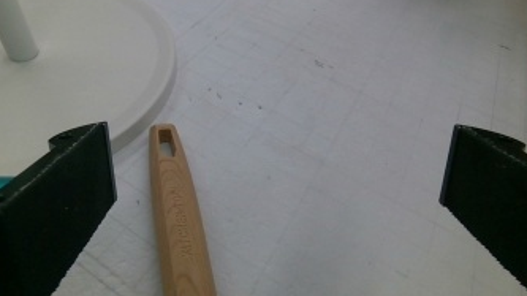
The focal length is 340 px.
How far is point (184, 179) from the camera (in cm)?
18.3
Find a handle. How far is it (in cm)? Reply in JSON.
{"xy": [181, 230], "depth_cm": 16.1}
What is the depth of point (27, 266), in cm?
6.0
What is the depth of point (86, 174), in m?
0.080
